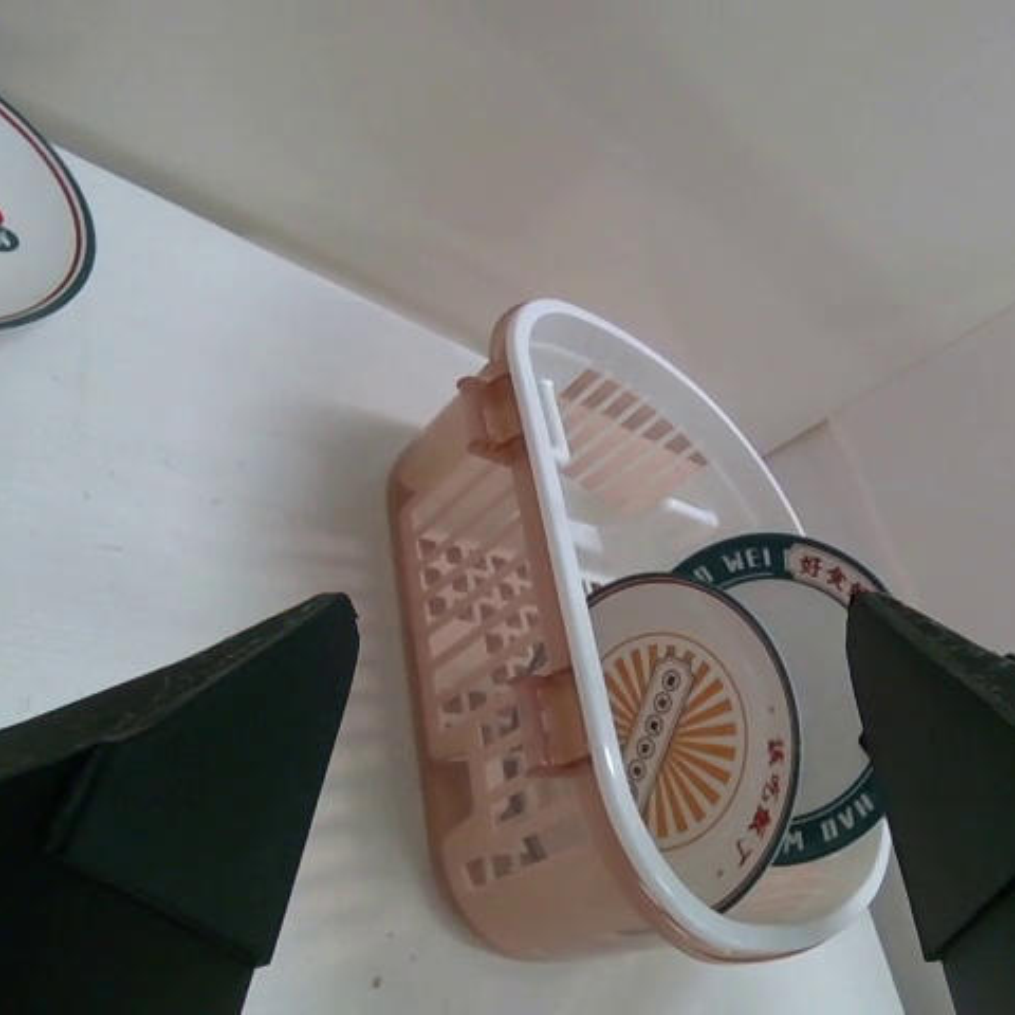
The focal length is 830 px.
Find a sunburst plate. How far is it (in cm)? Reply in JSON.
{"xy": [677, 730], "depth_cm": 46.8}
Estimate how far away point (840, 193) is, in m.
0.699
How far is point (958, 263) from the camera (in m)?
0.814
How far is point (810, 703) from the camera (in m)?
0.501
